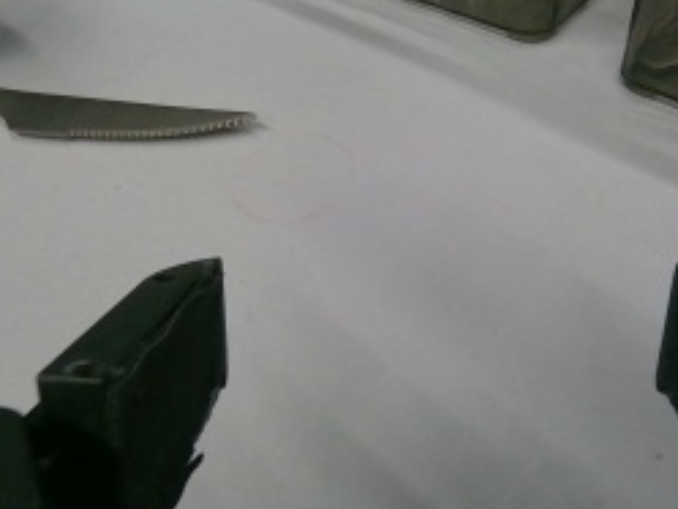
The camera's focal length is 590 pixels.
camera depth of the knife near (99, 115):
0.22m.
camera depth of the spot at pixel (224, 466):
0.14m.
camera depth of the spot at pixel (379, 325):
0.15m.
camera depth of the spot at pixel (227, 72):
0.23m.
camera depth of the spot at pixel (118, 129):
0.22m.
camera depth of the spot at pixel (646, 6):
0.17m.
